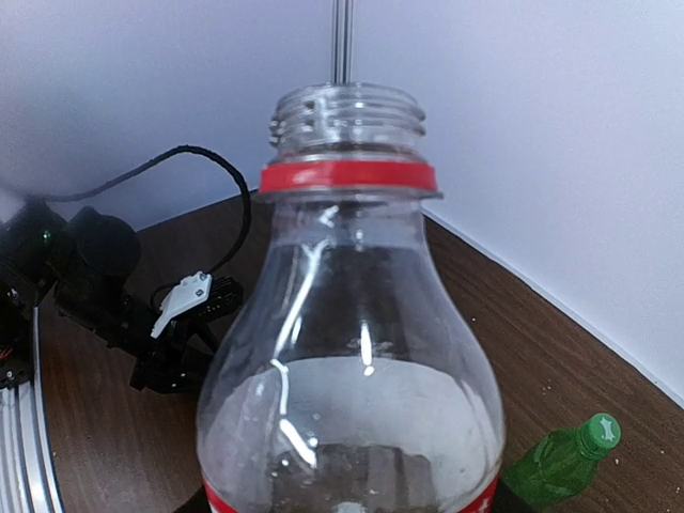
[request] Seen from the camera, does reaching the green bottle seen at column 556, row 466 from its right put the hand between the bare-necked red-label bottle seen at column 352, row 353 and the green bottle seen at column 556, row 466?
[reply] no
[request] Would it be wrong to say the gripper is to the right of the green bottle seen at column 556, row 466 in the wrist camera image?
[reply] yes
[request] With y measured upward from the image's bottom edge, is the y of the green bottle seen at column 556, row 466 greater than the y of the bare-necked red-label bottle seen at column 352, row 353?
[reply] no
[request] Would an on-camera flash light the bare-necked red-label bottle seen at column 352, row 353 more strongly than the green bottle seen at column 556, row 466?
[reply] yes
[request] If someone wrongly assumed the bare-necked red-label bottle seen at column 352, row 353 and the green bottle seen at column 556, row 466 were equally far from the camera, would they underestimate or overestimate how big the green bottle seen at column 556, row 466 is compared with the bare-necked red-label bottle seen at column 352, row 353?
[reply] underestimate
